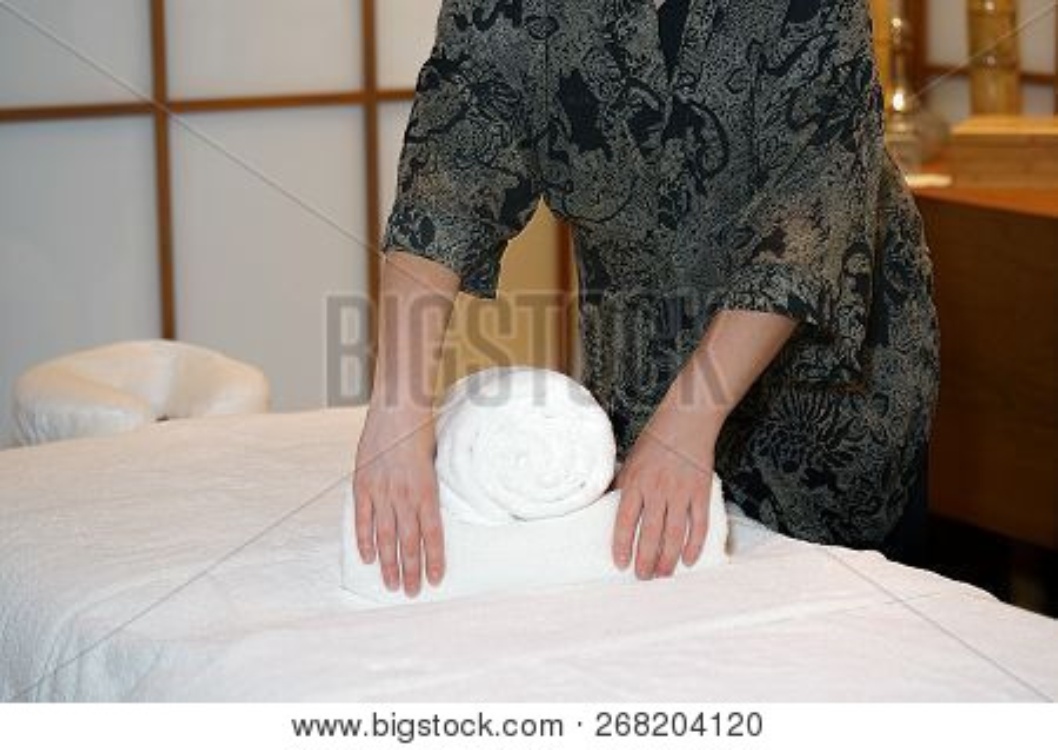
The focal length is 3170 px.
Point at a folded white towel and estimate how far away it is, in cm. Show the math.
Location: (520, 490)
Opposite edges: (346, 546), (718, 480)
Apparent size = √((718 − 346)² + (546 − 480)²) = 378 px
Physical size ≈ 36.0 cm
Depth = focal length × physical size / apparent size = 3170 × 36.0 / 378 = 301.9 cm
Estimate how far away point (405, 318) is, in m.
3.069
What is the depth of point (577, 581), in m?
3.021
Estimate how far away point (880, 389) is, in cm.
323.7
